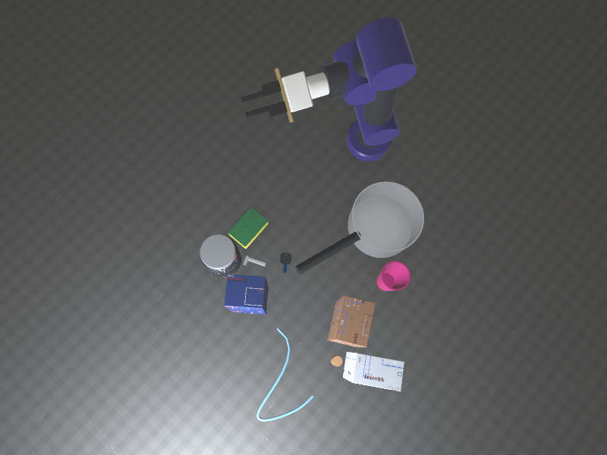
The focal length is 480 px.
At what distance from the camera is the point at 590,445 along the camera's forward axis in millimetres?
1112

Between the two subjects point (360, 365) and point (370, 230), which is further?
point (370, 230)

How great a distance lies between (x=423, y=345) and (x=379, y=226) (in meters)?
0.306

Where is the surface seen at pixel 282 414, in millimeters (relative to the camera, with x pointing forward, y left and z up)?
(1097, 48, -426)

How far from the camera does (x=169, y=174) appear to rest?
1.225 m

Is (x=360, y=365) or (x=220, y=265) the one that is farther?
(x=220, y=265)

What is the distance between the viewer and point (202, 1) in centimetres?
135.0

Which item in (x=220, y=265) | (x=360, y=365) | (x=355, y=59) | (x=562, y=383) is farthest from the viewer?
(x=562, y=383)

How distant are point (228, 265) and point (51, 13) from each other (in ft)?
2.927

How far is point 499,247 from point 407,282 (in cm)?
30.5

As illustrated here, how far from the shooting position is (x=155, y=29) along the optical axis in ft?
4.340

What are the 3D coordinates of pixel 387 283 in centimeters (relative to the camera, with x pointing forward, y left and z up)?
(117.8, -20.5, -13.7)

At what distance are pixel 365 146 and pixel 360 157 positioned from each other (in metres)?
0.031

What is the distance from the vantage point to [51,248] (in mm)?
1169

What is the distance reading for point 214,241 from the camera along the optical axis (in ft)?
3.496

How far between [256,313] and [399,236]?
0.401 meters

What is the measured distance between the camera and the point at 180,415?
1091 mm

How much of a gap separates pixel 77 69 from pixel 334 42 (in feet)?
2.289

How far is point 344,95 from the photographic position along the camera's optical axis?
94.7cm

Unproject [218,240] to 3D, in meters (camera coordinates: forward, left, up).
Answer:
(1.066, 0.189, -0.029)

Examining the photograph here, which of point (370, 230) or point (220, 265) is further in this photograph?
point (370, 230)

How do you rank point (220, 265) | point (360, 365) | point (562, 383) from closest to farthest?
point (360, 365) → point (220, 265) → point (562, 383)

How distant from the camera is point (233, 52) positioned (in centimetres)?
131.6
